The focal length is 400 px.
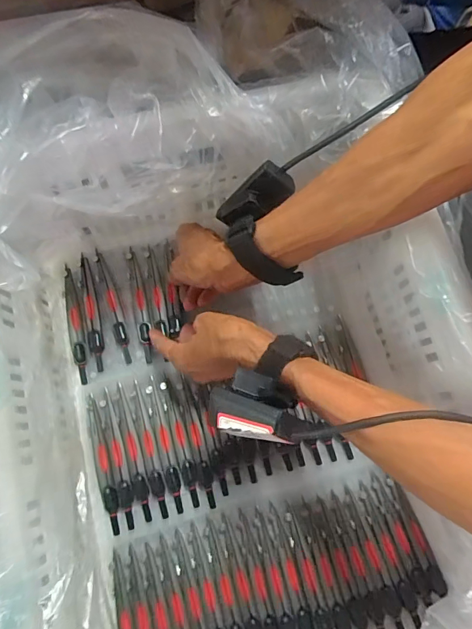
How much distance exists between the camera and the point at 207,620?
0.352m

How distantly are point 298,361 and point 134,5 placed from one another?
0.252 metres

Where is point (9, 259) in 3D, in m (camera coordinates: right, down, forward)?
(-0.155, -0.038, 0.274)

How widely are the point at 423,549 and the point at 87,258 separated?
17.63 inches

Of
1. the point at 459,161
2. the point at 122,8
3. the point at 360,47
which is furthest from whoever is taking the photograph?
the point at 360,47

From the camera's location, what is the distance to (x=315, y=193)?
0.271 metres

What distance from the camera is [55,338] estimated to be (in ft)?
1.272

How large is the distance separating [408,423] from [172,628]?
0.954 feet

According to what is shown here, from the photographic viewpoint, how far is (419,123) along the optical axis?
22.0 centimetres

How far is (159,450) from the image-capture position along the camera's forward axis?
0.392 metres

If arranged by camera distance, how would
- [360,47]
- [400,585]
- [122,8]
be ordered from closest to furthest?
[122,8] < [360,47] < [400,585]

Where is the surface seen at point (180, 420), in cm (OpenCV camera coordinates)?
(-5.6, 10.8, 40.4)

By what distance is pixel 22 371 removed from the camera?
0.309 metres

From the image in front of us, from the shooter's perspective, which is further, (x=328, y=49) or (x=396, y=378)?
(x=396, y=378)

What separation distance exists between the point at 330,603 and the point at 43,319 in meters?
0.370

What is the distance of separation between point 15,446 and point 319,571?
289 mm

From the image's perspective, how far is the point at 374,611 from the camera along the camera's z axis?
0.357 metres

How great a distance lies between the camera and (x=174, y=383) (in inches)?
16.22

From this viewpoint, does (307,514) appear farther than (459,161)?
Yes

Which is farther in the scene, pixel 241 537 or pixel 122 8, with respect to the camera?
pixel 241 537

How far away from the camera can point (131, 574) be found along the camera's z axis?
0.364 m

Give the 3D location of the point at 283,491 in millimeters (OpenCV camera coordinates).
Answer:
(47, 174, 392)

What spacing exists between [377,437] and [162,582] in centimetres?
26.4
